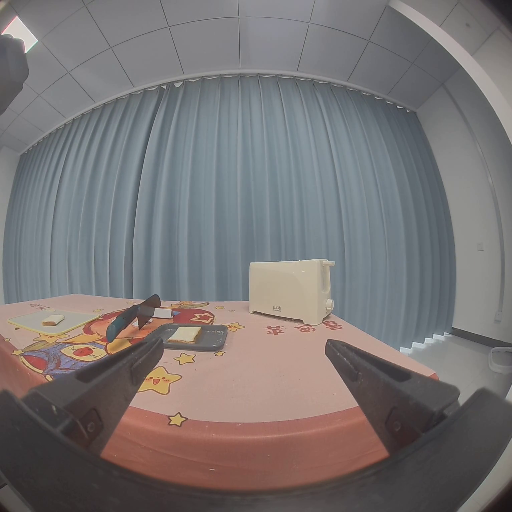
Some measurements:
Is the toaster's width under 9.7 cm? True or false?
false
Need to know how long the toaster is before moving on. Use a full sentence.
The estimate for the length of the toaster is 23.3 cm.
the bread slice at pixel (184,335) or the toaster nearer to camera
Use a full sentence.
Checking the bread slice at pixel (184,335) against the toaster, the one with less depth is the bread slice.
